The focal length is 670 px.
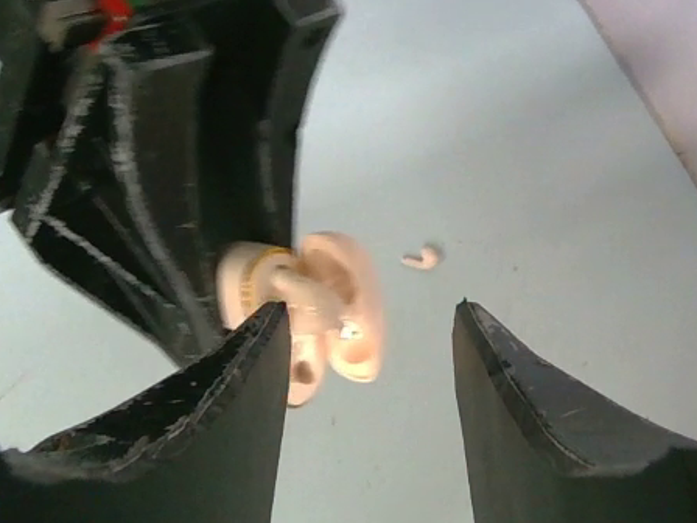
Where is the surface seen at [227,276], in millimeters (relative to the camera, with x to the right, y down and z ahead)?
(-34, 4, 195)

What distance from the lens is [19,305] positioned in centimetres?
47.5

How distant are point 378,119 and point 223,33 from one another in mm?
439

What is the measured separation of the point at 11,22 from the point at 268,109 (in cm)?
6.7

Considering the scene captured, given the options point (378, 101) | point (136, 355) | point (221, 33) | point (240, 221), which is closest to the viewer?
point (221, 33)

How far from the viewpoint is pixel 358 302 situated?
7.74 inches

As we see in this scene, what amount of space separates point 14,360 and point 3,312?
0.114 ft

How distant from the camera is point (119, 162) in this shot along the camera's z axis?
0.509 feet

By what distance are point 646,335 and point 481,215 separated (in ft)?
0.641

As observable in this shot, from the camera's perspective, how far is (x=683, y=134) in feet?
2.271

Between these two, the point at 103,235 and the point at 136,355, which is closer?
the point at 103,235

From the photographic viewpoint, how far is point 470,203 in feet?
1.975

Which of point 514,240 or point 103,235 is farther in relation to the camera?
point 514,240

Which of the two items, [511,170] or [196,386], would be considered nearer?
[196,386]

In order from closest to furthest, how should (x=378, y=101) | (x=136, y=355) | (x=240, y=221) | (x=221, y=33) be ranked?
(x=221, y=33), (x=240, y=221), (x=136, y=355), (x=378, y=101)

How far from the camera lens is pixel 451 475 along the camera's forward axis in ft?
1.744

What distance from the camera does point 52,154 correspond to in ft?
0.558

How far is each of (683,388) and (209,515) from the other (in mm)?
639

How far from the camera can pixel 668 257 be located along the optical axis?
2.146 ft

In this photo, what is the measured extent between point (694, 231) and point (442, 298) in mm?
303

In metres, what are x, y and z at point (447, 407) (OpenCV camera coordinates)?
(0.081, 0.117, 0.545)

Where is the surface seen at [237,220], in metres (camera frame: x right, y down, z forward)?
(-0.035, -0.013, 0.211)

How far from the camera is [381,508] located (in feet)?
1.674
